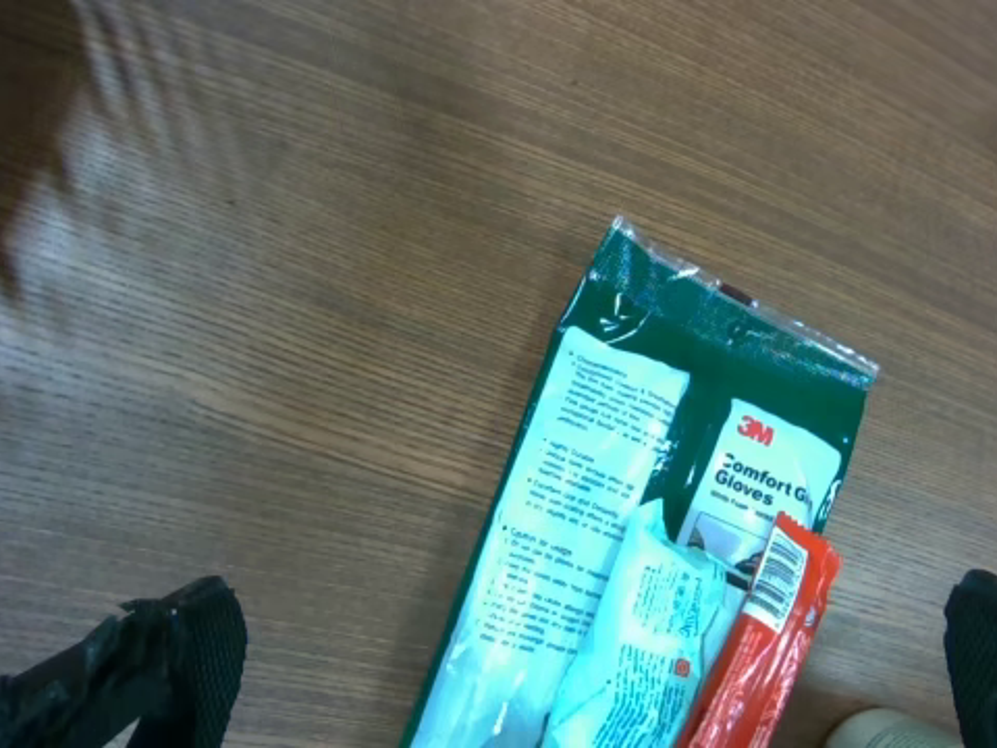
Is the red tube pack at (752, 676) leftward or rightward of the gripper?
Right

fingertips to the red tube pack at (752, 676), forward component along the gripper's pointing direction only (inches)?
Approx. 3.2 inches

